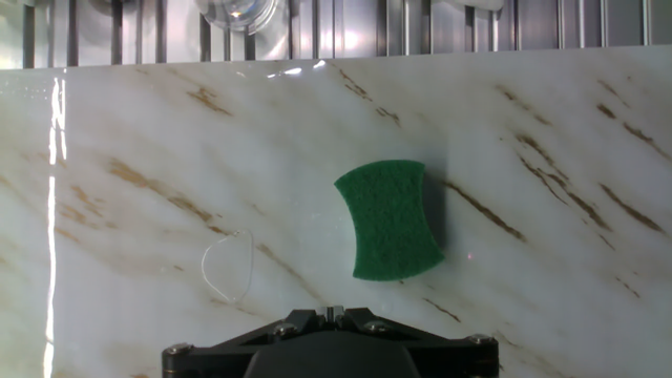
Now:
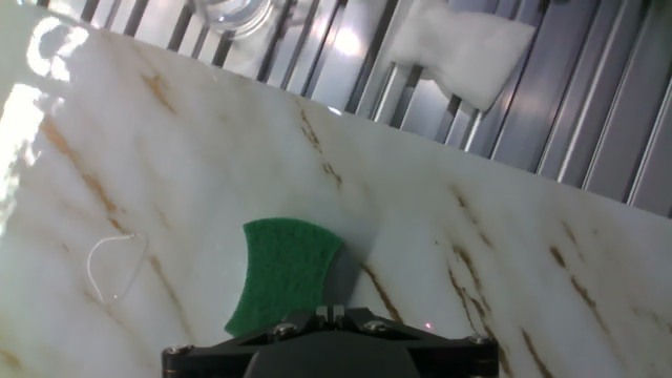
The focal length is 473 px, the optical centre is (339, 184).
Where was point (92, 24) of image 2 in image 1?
[124, 64]
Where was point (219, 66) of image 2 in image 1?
[252, 59]
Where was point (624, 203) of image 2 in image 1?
[642, 45]
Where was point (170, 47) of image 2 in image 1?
[202, 59]
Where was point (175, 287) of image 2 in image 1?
[290, 264]
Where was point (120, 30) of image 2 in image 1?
[151, 61]
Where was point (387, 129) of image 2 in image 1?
[420, 58]
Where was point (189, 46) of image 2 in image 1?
[219, 52]
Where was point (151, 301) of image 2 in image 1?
[274, 285]
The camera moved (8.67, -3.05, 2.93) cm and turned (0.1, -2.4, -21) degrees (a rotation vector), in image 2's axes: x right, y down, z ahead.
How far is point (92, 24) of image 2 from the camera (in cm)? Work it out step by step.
In image 1: (124, 64)
Lens distortion: small
With the camera's turn undone = (124, 64) rotated by (-0.1, 2.4, 21) degrees = (203, 2)
Disparity in x = 203 - 92 = 111 px
Pixels from centre = 203 - 339 = -136 px
Depth = (focal length * move right - pixels from centre * move ahead) / disparity = (473 * 8.67 - (-136) * 2.93) / 111 = (4100.91 - (-398.48)) / 111 = 4499.39 / 111 = 40.5 cm
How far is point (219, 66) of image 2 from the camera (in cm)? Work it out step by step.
In image 1: (252, 59)
Lens distortion: small
With the camera's turn undone = (252, 59) rotated by (-0.1, 2.4, 21) degrees = (322, 41)
Disparity in x = 322 - 219 = 103 px
Pixels from centre = 322 - 339 = -17 px
Depth = (focal length * move right - pixels from centre * move ahead) / disparity = (473 * 8.67 - (-17) * 2.93) / 103 = (4100.91 - (-49.81)) / 103 = 4150.72 / 103 = 40.3 cm
